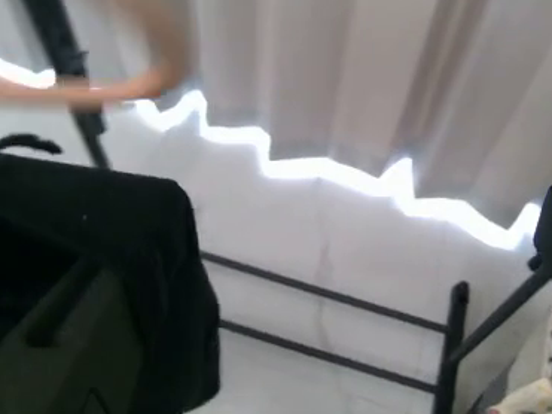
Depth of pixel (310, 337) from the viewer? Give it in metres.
1.035 metres

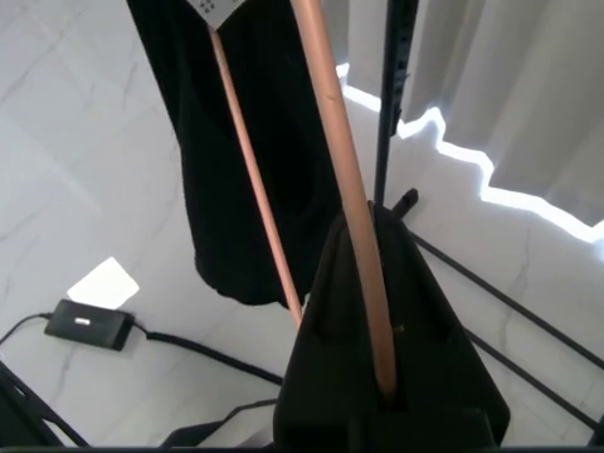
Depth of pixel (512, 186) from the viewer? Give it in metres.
1.125 metres

